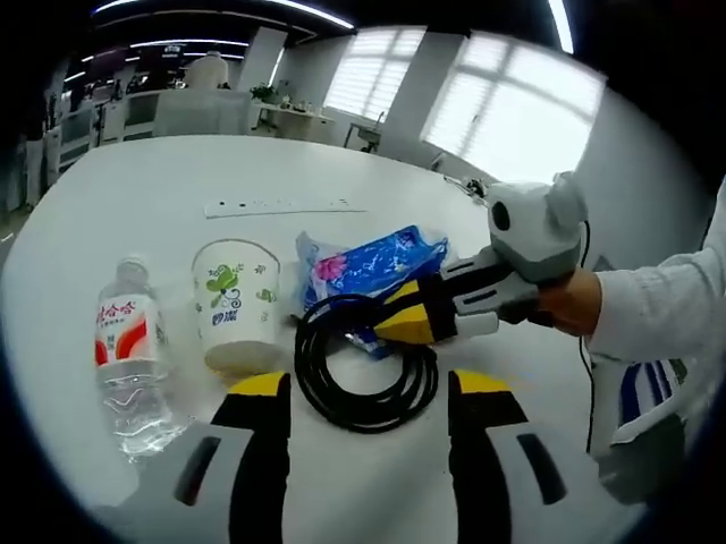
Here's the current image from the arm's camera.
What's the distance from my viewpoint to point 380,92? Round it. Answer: 283 cm.
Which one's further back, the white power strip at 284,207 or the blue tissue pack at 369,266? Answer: The white power strip.
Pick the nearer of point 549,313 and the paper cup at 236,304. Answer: The paper cup at 236,304.
